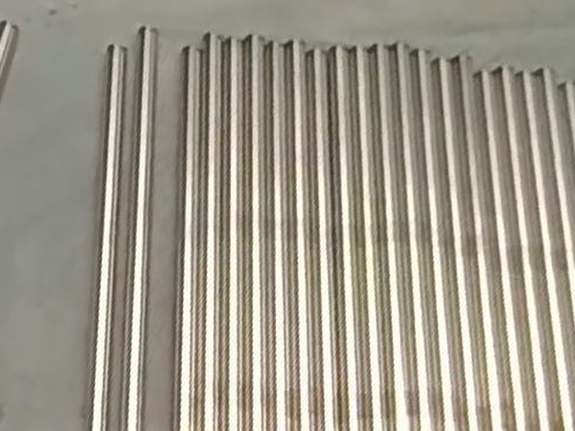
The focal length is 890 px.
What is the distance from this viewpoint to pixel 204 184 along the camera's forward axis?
324 millimetres

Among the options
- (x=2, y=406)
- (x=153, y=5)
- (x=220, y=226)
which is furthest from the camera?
(x=153, y=5)

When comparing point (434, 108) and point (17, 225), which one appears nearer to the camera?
point (17, 225)

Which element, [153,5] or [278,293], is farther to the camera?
[153,5]

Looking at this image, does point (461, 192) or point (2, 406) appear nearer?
point (2, 406)

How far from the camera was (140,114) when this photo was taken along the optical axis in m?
0.335

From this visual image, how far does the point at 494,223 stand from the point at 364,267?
51 millimetres

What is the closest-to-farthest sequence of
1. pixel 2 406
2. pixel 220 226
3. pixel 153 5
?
pixel 2 406
pixel 220 226
pixel 153 5

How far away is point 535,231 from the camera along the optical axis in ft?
1.085

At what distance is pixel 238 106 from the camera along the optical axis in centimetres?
33.8

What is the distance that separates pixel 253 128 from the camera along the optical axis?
0.335 m

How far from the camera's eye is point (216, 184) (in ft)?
1.065

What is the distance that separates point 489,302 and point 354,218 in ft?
0.182

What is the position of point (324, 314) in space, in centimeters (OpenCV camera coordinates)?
(1.2, 3.4, 30.8)

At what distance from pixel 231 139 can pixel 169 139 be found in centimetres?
2.3

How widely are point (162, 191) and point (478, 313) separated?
11.9 cm

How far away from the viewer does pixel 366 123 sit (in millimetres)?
341

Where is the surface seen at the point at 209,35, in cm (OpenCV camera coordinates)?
(-3.1, -6.9, 35.1)

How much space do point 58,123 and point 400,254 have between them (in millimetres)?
135

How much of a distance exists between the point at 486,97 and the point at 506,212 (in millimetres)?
48

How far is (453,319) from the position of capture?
31.2cm

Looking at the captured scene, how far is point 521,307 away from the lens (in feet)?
1.037

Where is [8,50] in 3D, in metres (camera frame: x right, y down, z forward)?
(-0.107, -0.064, 0.342)
